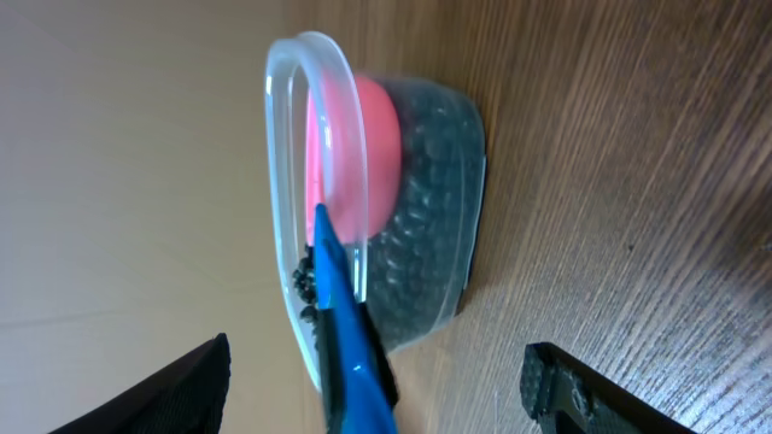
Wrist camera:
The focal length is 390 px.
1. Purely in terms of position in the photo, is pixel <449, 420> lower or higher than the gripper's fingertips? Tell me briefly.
In the photo, pixel <449, 420> appears lower than the gripper's fingertips.
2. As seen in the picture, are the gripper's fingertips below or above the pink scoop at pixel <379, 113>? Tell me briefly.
In the picture, the gripper's fingertips are below the pink scoop at pixel <379, 113>.
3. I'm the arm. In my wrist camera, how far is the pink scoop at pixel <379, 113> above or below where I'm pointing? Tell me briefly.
4.5 centimeters up in the wrist view.
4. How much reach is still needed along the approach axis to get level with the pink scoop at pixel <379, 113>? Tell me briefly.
8.0 centimeters from the fingertips.
